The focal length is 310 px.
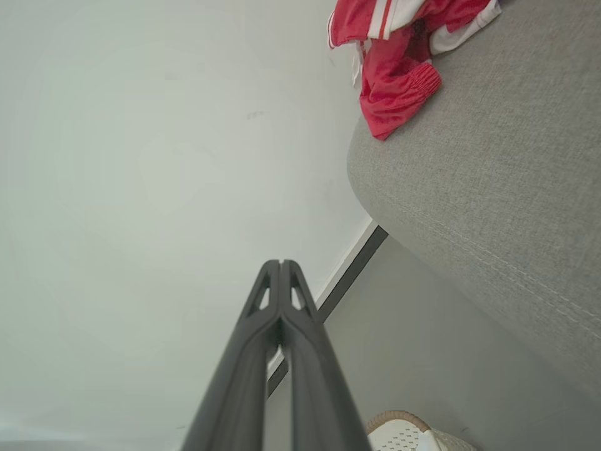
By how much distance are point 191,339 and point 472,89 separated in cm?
78.6

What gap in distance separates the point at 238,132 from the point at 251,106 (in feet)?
0.183

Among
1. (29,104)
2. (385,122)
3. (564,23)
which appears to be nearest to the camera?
(564,23)

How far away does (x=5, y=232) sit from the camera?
0.574 metres

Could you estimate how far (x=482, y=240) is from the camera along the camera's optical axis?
0.209 meters

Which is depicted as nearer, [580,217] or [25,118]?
[580,217]

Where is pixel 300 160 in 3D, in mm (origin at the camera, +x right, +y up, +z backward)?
(-1, 140, -671)

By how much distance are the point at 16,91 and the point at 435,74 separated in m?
0.661

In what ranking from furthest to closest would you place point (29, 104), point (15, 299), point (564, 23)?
point (15, 299)
point (29, 104)
point (564, 23)

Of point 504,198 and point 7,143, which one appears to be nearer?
point 504,198

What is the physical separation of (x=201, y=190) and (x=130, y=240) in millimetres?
193

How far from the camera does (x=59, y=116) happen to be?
534 mm

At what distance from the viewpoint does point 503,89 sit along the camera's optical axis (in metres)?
0.211

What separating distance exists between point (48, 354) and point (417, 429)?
0.843 m

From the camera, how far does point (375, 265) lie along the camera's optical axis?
80.5 cm

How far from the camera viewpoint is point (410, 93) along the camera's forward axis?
0.267 m

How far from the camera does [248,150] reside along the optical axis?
0.638 metres

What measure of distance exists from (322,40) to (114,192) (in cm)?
50.0

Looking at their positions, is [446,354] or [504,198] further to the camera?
[446,354]

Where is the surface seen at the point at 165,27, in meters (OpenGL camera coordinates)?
(-0.233, 0.341, -0.531)

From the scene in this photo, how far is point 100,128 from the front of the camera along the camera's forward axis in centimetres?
55.8

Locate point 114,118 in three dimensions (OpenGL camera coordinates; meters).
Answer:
(-0.345, 0.200, -0.559)

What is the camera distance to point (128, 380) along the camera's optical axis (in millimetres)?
771
